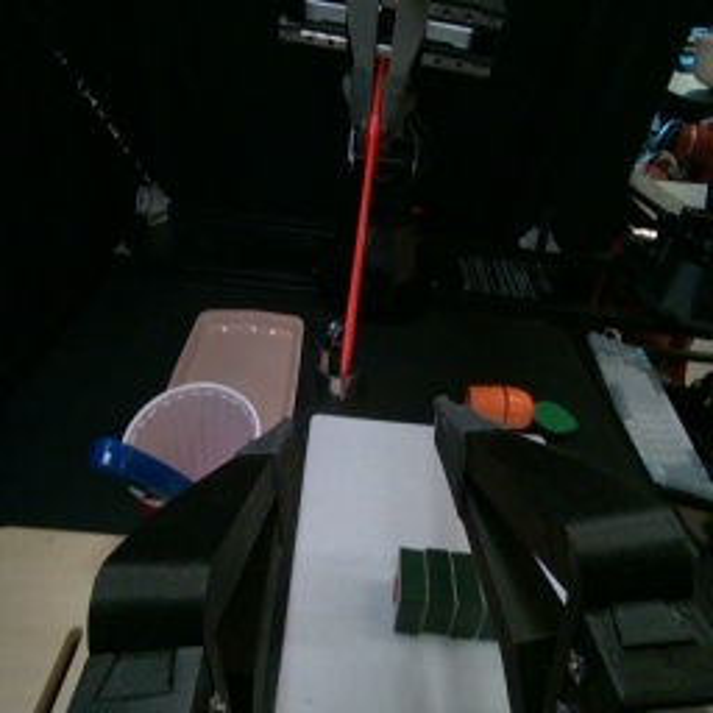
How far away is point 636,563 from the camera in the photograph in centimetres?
6.2

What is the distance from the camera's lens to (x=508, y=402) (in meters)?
0.482
